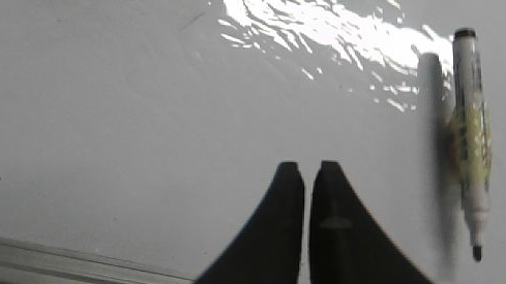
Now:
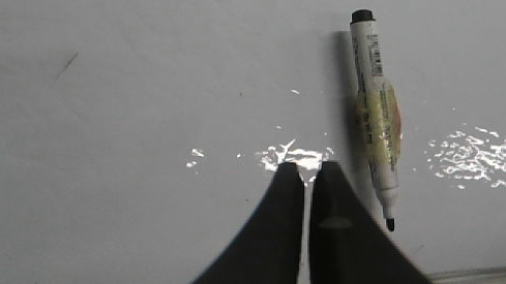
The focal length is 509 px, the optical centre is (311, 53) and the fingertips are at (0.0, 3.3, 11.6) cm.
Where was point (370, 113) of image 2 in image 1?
[468, 127]
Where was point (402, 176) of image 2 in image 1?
[494, 203]
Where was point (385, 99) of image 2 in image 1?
[483, 116]
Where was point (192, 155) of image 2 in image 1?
[289, 136]
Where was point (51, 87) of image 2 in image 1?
[175, 35]
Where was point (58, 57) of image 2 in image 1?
[187, 11]
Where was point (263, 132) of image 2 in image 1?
[358, 132]
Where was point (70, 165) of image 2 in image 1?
[177, 111]
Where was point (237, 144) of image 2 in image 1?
[331, 136]
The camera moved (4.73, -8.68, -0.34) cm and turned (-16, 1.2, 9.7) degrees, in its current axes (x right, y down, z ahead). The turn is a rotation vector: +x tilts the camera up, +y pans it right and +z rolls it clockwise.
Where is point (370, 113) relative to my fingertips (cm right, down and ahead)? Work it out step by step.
Match in image 1: (468, 127)
Lens distortion: small
Corrected for the turn = (468, 127) rotated by (16, -1.2, -9.7) degrees = (455, -42)
Parallax in y = -42 - 113 = -155 px
Pixels from centre = -42 - 53 = -95 px
Depth = (focal length * move down - pixels from centre * move ahead) / parallax = (509 * (-8.68) - (-95) * (-0.34)) / (-155) = (-4418.12 - 32.3) / (-155) = -4450.42 / (-155) = 28.7 cm
Right of the camera = (x - centre x) * depth / focal length = (370 - 311) * 28.7 / 509 = 3.3 cm
Down from the camera = (y - centre y) * depth / focal length = (113 - 53) * 28.7 / 509 = 3.4 cm
From the fingertips = (right, down, depth) - fingertips = (3.3, 3.4, 28.7) - (0.0, 3.3, 11.6) = (3.3, 0.1, 17.1) cm
Between the fingers? no
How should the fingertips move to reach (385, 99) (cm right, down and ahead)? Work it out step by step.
Match in image 1: (483, 116)
Lens distortion: small
Corrected for the turn = (483, 116) rotated by (16, -1.2, -9.7) degrees = (469, -56)
Parallax in y = -56 - 99 = -155 px
Pixels from centre = -56 - 53 = -109 px
Depth = (focal length * move down - pixels from centre * move ahead) / parallax = (509 * (-8.68) - (-109) * (-0.34)) / (-155) = (-4418.12 - 37.06) / (-155) = -4455.18 / (-155) = 28.7 cm
Right of the camera = (x - centre x) * depth / focal length = (385 - 311) * 28.7 / 509 = 4.2 cm
Down from the camera = (y - centre y) * depth / focal length = (99 - 53) * 28.7 / 509 = 2.6 cm
From the fingertips = (right, down, depth) - fingertips = (4.2, 2.6, 28.7) - (0.0, 3.3, 11.6) = (4.2, -0.7, 17.1) cm
Between the fingers? no
